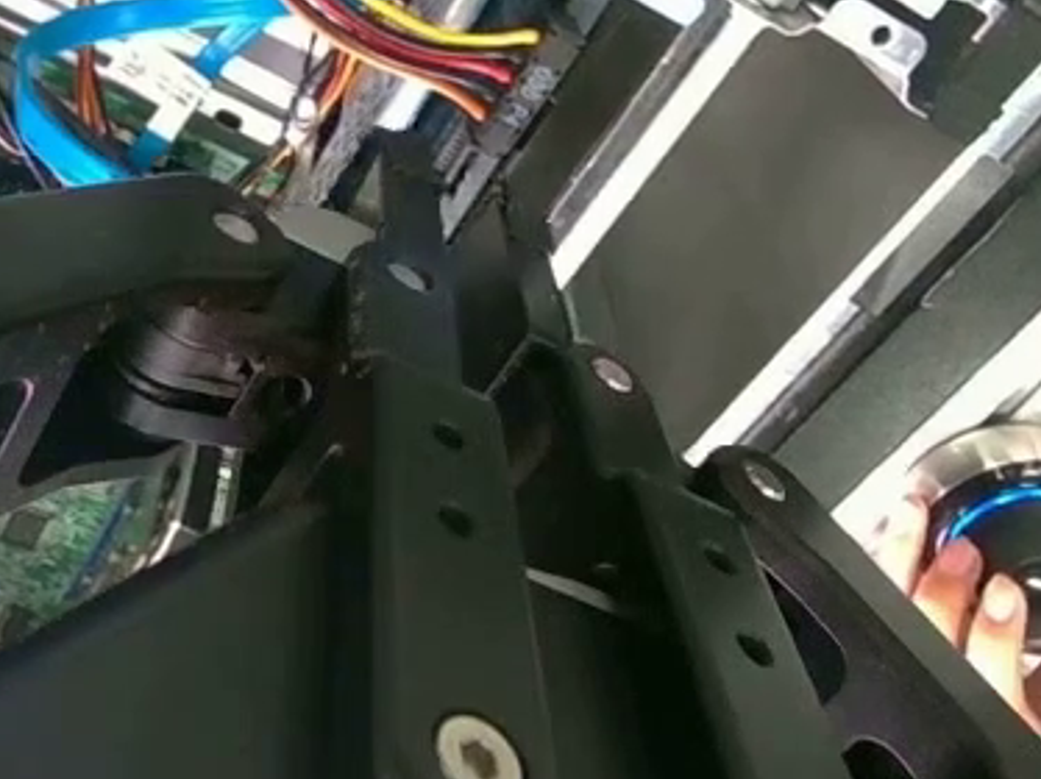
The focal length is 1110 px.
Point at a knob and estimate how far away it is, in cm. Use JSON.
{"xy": [1020, 543], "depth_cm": 38.4}
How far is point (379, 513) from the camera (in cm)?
7.9
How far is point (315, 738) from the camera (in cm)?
6.8
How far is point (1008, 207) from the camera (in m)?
0.169
